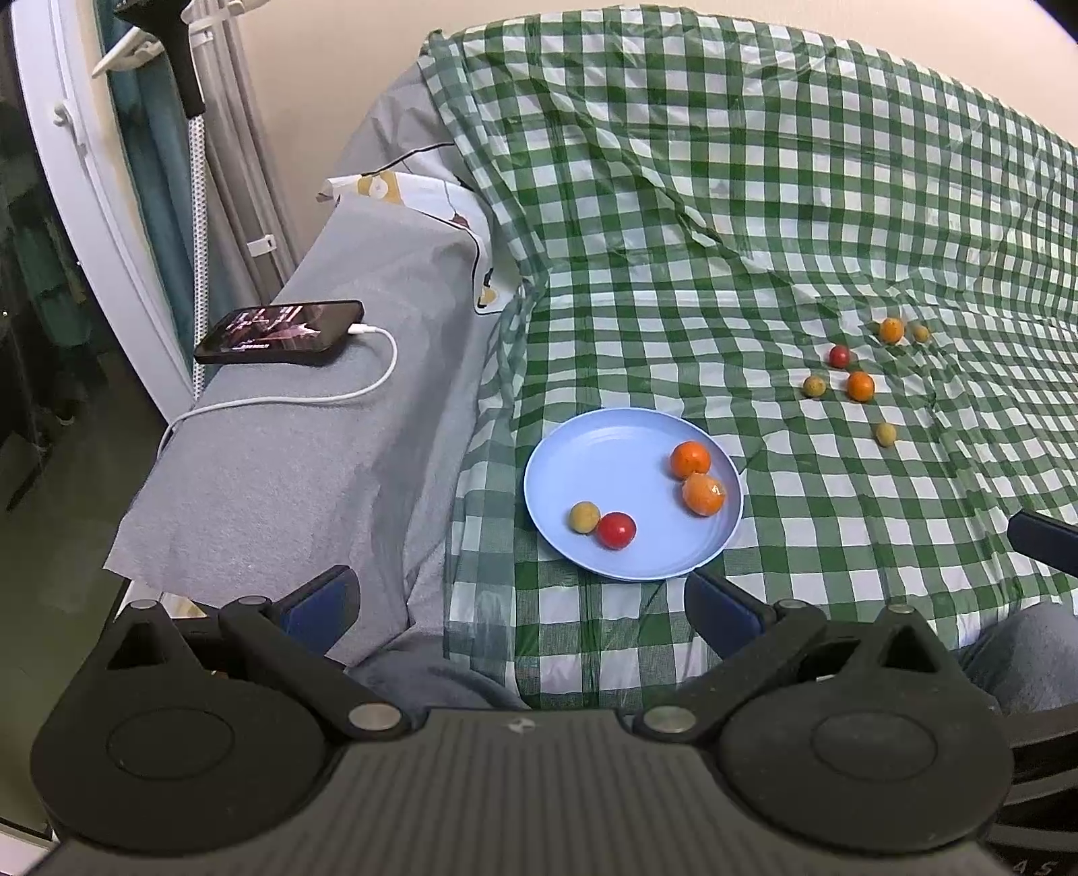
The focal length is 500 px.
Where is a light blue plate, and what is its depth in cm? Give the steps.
Pixel: (608, 439)
Endpoints: (523, 495), (743, 495)
Size in pixels = 743 - 523 = 220 px
True size ≈ 19.7 cm
Depth = focal length × true size / size in pixels = 500 × 19.7 / 220 = 44.8 cm
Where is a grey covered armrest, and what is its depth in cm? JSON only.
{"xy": [324, 472], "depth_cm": 31.9}
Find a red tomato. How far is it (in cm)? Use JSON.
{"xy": [616, 532], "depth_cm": 40.2}
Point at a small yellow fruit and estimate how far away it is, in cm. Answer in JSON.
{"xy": [582, 517], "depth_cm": 41.8}
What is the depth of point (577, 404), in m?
0.507
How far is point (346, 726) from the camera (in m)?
0.056
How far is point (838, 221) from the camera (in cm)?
64.0
